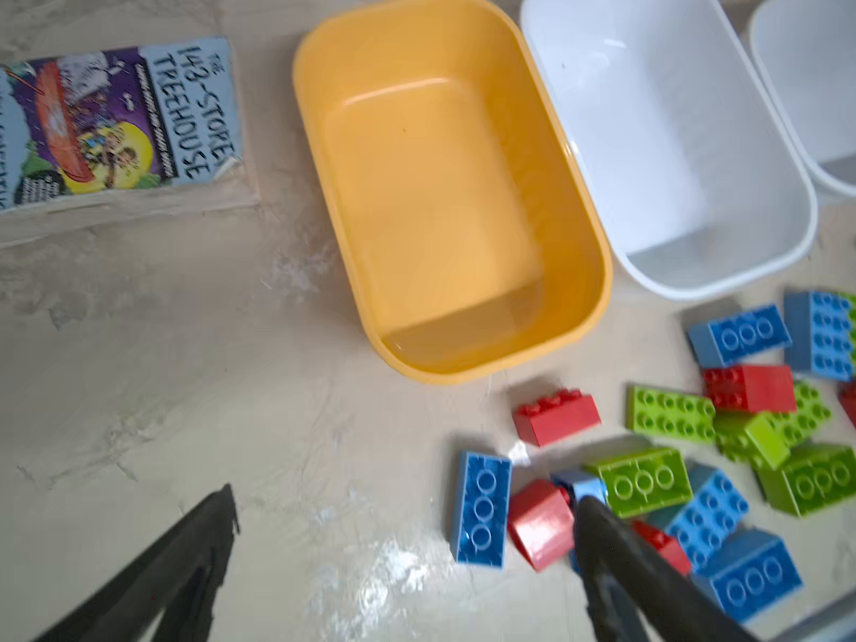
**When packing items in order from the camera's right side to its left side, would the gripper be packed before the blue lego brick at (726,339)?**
no

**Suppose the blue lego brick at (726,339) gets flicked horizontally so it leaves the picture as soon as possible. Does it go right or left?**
right

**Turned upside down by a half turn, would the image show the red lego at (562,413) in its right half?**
no

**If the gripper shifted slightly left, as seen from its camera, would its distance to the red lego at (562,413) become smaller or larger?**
larger

